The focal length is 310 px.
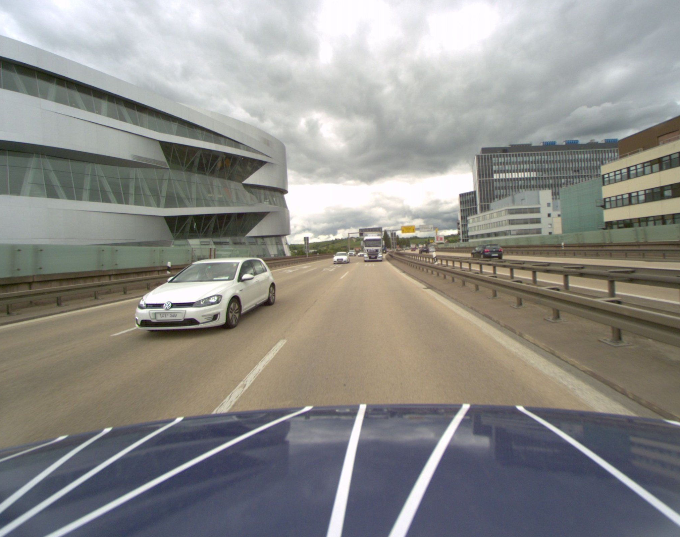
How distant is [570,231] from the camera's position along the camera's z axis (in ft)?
229

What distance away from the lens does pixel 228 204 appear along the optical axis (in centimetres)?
7248

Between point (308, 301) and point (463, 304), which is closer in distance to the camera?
point (463, 304)

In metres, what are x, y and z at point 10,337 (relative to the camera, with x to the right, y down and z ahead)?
(-7.37, 1.52, 7.61)

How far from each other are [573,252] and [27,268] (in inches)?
1301

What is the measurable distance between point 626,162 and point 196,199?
79024 millimetres

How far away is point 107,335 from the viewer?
716 cm

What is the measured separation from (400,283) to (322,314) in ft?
24.2

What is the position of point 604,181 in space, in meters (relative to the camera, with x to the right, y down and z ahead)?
(55.50, -18.23, 58.84)

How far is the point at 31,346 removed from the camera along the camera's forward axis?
6.63 metres

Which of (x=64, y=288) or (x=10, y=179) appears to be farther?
(x=10, y=179)

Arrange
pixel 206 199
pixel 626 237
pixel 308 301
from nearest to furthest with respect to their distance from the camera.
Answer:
pixel 308 301
pixel 626 237
pixel 206 199

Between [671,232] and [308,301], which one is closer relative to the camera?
[308,301]

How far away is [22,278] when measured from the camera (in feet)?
34.5

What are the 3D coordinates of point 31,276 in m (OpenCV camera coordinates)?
(-9.95, 0.23, 10.81)

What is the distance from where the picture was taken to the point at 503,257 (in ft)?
77.2

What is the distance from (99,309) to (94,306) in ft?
1.89

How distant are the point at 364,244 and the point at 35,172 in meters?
47.5

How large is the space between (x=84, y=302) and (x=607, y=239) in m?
32.4

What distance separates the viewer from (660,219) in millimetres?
41565

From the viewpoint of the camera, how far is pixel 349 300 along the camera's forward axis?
10.2 m

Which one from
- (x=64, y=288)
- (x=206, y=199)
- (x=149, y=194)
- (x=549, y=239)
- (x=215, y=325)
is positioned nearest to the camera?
(x=215, y=325)

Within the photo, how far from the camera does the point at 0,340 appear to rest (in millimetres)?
7372
